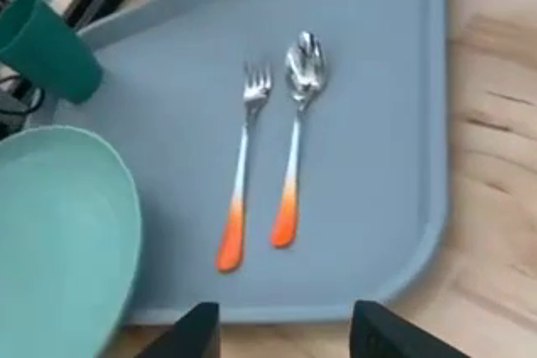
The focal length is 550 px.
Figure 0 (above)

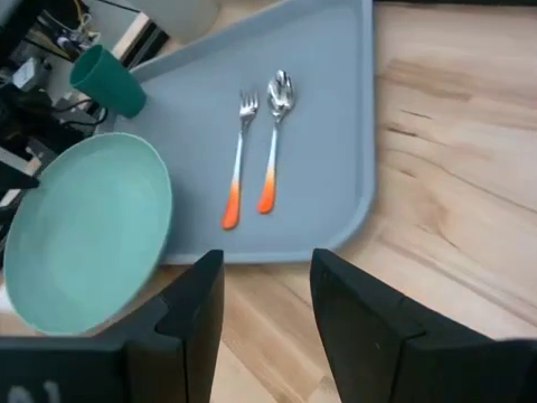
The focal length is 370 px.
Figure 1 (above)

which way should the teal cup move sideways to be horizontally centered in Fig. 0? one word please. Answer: right
